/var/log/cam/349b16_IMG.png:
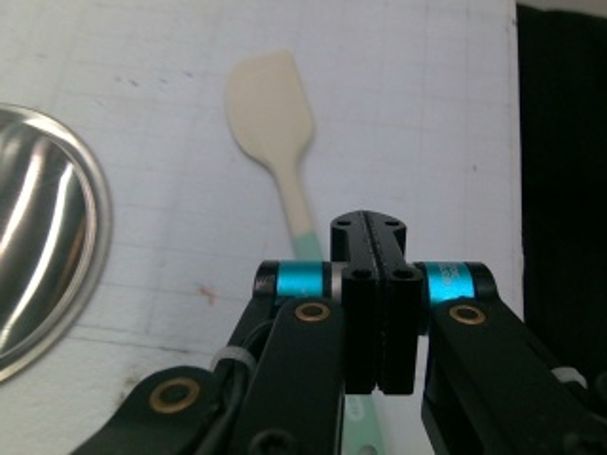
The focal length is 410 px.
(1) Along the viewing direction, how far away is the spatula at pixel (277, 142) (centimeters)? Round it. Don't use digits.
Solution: twenty-one centimetres
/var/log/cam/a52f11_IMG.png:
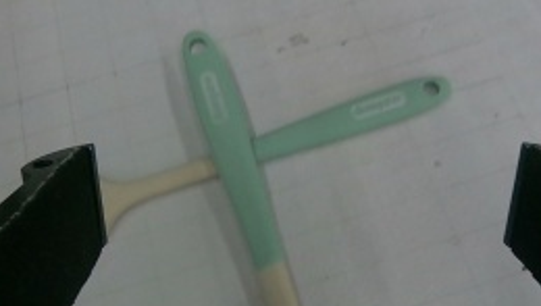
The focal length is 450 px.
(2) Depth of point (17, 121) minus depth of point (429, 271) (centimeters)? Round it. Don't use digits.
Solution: three centimetres
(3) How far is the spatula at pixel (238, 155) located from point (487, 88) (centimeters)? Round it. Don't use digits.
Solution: eleven centimetres
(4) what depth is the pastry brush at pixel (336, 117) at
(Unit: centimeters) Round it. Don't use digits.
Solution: twenty centimetres
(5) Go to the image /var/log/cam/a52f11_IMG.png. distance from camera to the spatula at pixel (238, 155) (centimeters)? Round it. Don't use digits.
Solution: nineteen centimetres
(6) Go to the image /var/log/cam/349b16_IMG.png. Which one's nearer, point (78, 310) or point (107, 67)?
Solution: point (78, 310)
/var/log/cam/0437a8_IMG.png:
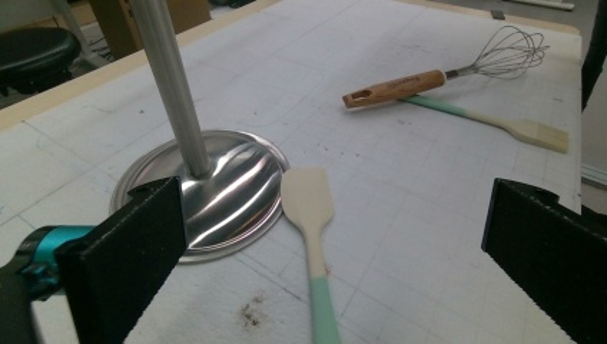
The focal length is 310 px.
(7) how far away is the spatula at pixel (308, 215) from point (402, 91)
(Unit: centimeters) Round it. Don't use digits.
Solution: nineteen centimetres
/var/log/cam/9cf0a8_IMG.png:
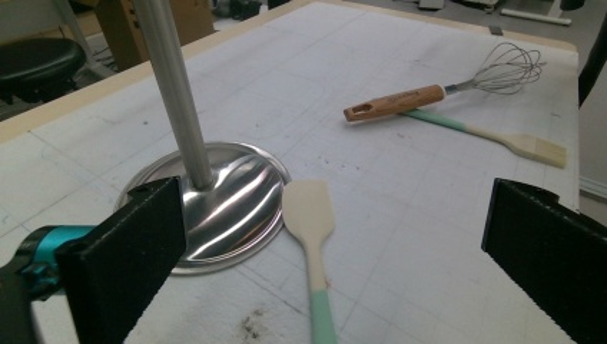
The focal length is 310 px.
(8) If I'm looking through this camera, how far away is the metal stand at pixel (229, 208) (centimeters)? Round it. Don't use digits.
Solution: twenty-five centimetres
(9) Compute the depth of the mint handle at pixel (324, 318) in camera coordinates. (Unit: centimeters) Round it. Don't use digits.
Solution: nineteen centimetres
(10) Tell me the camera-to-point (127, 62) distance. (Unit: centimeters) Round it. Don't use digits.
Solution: one hundred sixty-three centimetres
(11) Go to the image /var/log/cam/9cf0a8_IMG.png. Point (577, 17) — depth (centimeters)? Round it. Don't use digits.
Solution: two hundred fifty-one centimetres
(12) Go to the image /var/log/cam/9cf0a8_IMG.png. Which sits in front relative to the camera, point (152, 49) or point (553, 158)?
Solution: point (152, 49)
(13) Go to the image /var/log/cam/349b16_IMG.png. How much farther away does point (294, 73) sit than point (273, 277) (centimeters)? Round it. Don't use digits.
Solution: fifteen centimetres
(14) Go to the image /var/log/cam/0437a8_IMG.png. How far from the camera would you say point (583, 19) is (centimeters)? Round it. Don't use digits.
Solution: two hundred twenty-one centimetres
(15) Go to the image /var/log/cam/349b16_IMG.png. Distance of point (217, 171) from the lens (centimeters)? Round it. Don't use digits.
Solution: twenty-one centimetres
